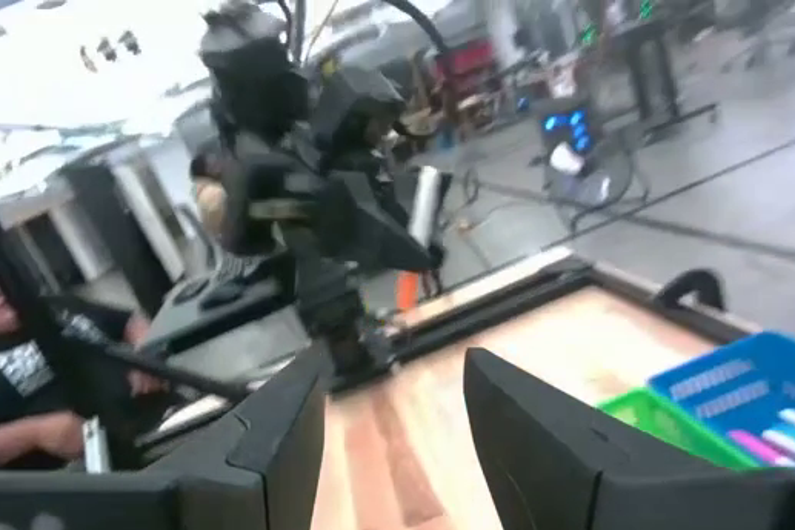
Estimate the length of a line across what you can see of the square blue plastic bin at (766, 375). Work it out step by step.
Actual span ≈ 7.4 cm
Opposite edges: (737, 341), (752, 433)
Apparent span = √((752 − 737)² + (433 − 341)²) = 93 px
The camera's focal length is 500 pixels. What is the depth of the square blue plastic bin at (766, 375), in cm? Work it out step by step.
Distance from the camera = focal length × actual span ÷ apparent span = 500 × 7.4 ÷ 93 = 39.8 cm
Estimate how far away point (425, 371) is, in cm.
67.8
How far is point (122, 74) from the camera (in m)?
4.184
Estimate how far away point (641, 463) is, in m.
0.058
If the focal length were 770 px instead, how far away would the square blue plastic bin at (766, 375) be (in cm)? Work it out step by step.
Distance from the camera = focal length × actual span ÷ apparent span = 770 × 7.4 ÷ 93 = 61.3 cm
